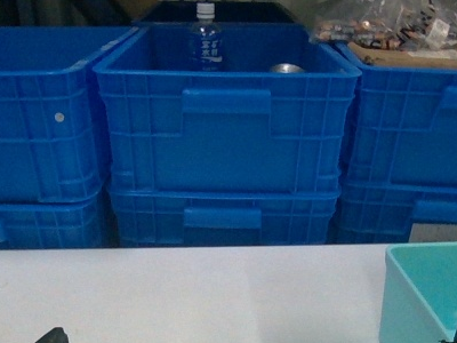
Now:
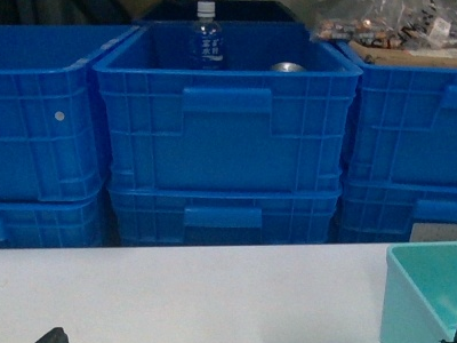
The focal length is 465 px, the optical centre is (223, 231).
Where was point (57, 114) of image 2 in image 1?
[57, 116]
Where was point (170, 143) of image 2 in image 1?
[170, 144]
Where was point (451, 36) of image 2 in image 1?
[450, 37]
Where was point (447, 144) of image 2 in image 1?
[446, 145]
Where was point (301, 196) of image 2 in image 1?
[300, 196]
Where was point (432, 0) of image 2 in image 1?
[431, 1]
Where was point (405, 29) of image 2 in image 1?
[403, 30]
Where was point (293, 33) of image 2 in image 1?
[292, 34]
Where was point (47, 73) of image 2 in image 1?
[47, 75]
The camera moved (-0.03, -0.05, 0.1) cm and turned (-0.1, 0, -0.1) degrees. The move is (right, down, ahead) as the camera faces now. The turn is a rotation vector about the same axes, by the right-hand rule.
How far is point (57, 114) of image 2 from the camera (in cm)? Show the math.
In image 1: (57, 116)
Lens distortion: small
With the camera's turn undone = (57, 116) rotated by (0.1, 0, 0.1) degrees = (57, 115)
Parallax in y = 115 - 114 = 1 px, too small to triangulate
Depth ≈ 51.7 cm
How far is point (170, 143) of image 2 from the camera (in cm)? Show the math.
In image 1: (170, 144)
Lens distortion: small
With the camera's turn undone = (170, 144) rotated by (0.1, 0, 0.1) degrees = (170, 143)
Parallax in x = 170 - 170 = 0 px, too small to triangulate
Depth ≈ 57.7 cm
